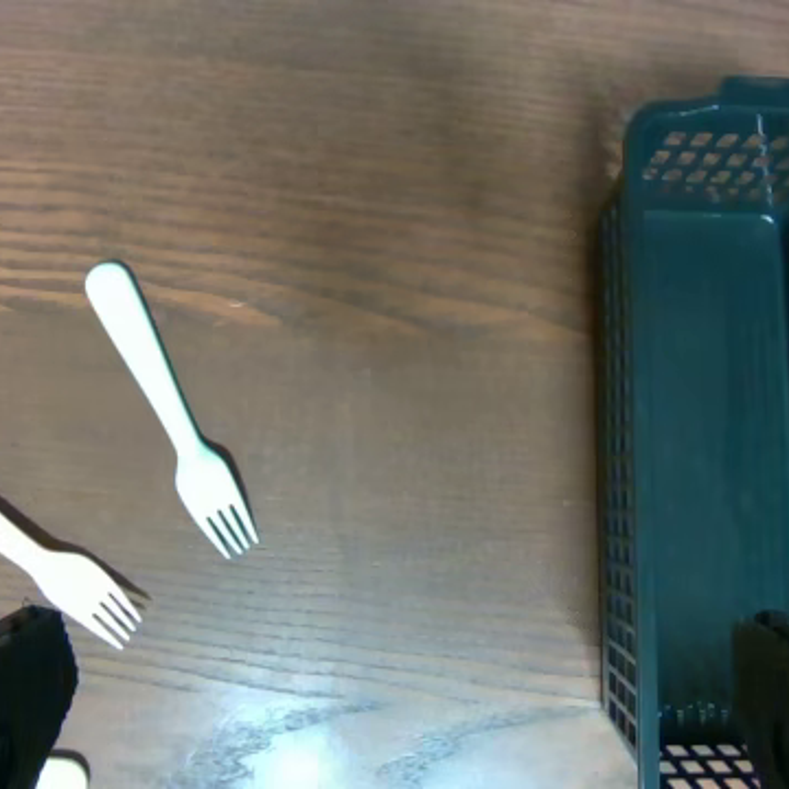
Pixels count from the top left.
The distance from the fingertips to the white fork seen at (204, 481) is 0.266m.
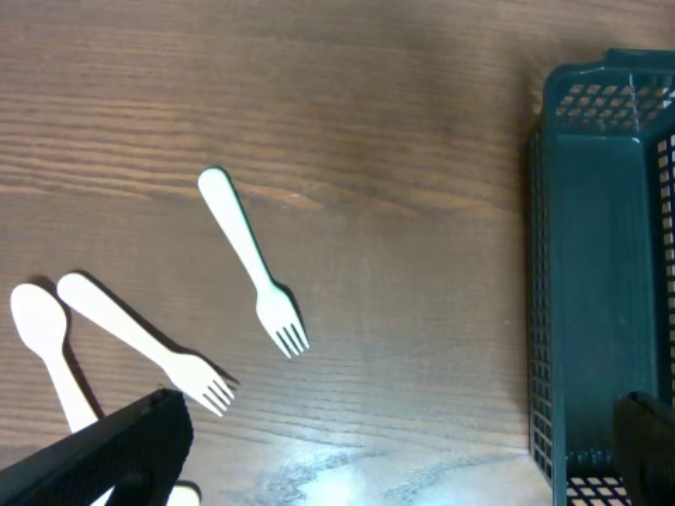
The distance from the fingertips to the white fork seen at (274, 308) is 0.266m.
